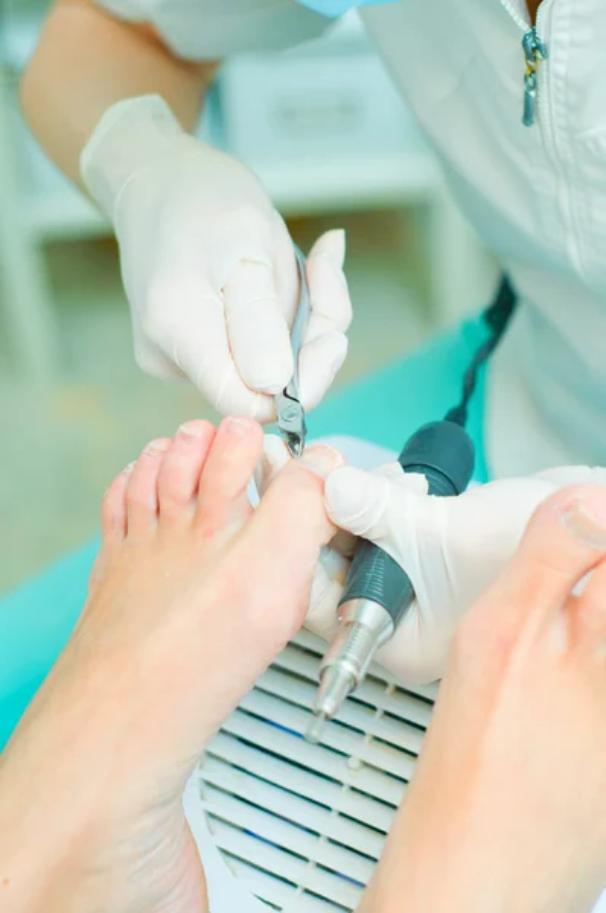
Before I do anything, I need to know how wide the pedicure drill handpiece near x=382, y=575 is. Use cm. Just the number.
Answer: 2.3
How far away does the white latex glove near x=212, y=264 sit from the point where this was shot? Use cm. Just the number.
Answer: 61.4
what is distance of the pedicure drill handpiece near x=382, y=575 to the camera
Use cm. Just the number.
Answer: 52.7
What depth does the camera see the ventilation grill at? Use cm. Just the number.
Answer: 54.8
